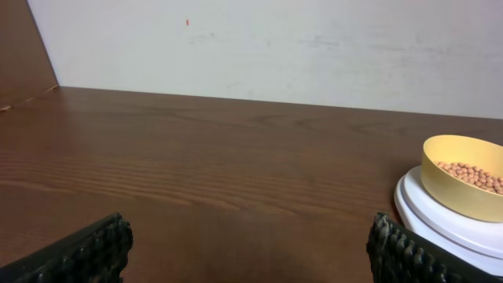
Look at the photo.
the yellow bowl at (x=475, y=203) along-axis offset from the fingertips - 13 centimeters.
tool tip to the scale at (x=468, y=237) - 27 centimeters.
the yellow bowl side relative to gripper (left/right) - Right.
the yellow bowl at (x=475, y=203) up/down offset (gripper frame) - Down: 9 centimeters.
